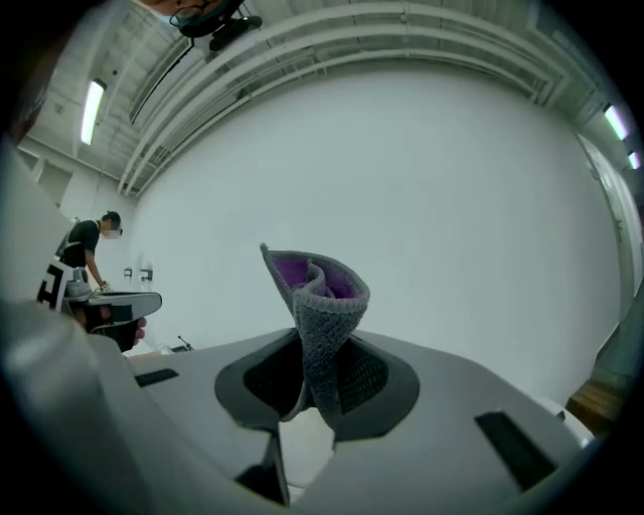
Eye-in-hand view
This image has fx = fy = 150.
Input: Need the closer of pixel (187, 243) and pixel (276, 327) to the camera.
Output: Pixel (276, 327).
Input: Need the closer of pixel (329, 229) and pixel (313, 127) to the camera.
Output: Pixel (329, 229).
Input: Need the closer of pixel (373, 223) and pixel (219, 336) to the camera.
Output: Pixel (373, 223).
